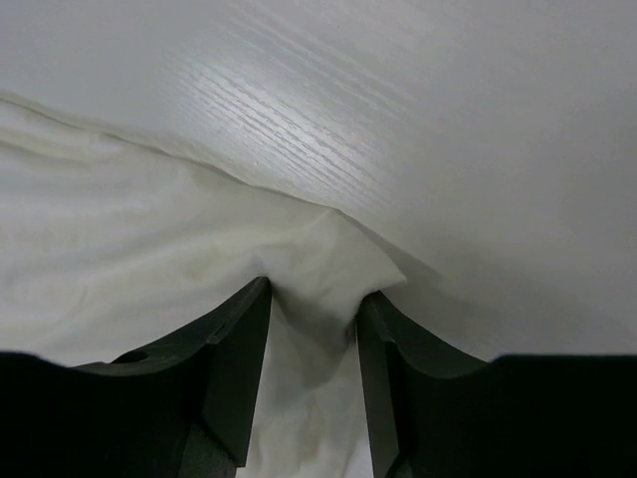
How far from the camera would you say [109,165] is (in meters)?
0.176

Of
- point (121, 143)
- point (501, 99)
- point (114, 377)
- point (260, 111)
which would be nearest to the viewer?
point (114, 377)

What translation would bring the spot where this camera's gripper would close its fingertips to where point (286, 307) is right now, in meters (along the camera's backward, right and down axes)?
(-0.005, -0.010, 0.009)

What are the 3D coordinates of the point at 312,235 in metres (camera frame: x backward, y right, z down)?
(-0.149, -0.006, 0.000)

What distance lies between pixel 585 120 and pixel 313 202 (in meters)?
0.095

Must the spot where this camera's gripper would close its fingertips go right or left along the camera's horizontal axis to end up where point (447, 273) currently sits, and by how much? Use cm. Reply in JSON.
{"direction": "right", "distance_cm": 4.9}

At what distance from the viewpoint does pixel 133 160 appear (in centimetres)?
17.2

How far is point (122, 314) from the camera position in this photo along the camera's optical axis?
0.185m

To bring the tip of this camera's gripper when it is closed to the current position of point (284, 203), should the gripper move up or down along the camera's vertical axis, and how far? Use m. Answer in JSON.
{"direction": "up", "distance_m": 0.032}

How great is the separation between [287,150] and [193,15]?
67 mm

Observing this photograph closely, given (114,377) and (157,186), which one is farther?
(157,186)

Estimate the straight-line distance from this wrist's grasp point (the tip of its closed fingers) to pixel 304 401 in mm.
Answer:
51

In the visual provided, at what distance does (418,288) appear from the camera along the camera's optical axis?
14.5 centimetres

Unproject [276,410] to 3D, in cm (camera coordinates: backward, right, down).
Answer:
(-16.4, -2.2, 7.4)

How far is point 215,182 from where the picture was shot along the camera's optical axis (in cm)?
16.2

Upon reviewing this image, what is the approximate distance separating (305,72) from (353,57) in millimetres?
19

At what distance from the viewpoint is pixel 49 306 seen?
199mm

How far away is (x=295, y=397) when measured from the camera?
162 mm

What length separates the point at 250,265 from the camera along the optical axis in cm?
15.7

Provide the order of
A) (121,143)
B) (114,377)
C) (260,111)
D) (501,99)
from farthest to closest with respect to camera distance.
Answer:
(121,143) > (260,111) > (501,99) > (114,377)

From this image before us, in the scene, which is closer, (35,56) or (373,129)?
(373,129)

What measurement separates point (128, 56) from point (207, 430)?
16.0 centimetres

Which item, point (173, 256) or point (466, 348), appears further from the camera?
point (173, 256)

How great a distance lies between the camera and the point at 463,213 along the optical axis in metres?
0.136

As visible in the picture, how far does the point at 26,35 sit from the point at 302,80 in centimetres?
14.0

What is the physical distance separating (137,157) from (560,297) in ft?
0.579

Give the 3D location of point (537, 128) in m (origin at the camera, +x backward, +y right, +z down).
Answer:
(-0.126, 0.068, -0.035)
